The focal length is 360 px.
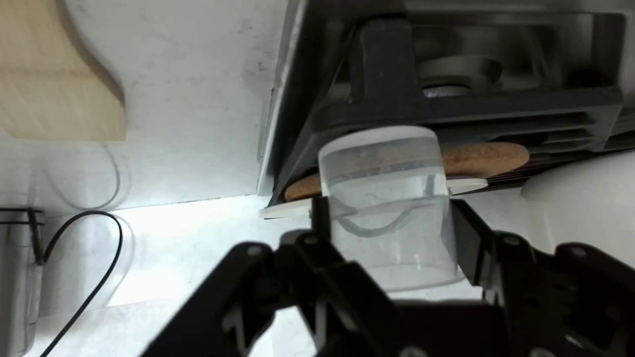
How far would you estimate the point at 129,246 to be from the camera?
59.7 cm

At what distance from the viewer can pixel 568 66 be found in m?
0.24

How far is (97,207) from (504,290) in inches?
23.48

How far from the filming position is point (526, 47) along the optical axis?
0.721ft

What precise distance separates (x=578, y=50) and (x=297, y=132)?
0.19m

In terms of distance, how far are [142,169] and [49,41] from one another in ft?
0.82

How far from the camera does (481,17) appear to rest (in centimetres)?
16.4

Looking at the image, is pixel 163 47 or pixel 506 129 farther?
pixel 506 129

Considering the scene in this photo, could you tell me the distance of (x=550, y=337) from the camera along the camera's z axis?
7.3cm

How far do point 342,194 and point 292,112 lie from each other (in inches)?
4.17

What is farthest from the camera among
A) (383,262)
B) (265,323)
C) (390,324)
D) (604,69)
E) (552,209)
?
(552,209)

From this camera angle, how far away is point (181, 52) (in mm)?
168

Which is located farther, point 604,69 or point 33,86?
point 604,69

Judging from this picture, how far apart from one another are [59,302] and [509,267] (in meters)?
0.67

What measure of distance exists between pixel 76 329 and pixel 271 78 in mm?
589

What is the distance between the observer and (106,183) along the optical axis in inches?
15.93

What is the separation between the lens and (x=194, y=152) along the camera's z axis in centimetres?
33.4

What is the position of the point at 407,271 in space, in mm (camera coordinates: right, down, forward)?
(35, 37, 146)

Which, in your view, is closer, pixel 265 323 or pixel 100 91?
pixel 265 323

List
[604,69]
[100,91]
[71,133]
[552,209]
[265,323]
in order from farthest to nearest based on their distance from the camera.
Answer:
1. [552,209]
2. [604,69]
3. [71,133]
4. [100,91]
5. [265,323]

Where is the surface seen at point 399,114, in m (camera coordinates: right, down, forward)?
(0.032, -0.026, 0.145)

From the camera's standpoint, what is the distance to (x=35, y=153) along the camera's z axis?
27.6 centimetres

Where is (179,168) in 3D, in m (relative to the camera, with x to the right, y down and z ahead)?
(-0.149, -0.011, 0.385)
